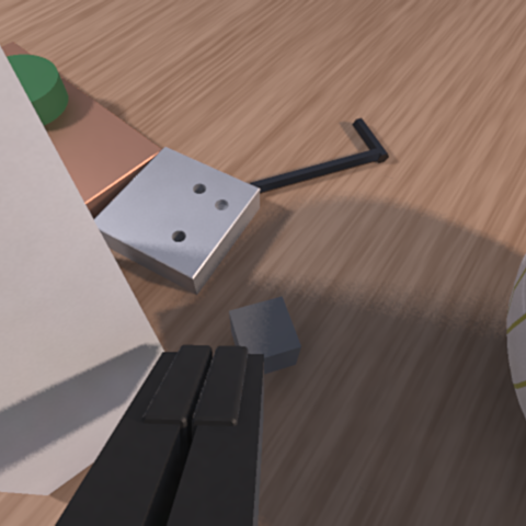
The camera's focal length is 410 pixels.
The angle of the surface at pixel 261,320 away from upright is 90 degrees.
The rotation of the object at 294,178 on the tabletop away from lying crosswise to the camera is 21 degrees.
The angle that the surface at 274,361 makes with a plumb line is 0 degrees.
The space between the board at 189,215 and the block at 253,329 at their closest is 0.025m.
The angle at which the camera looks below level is 59 degrees.
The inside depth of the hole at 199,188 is 0.006m.
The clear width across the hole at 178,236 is 0.007m.
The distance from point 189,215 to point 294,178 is 0.066m.
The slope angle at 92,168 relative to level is 0 degrees.
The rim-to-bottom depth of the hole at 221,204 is 0.004m.
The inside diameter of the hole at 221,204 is 0.007m.
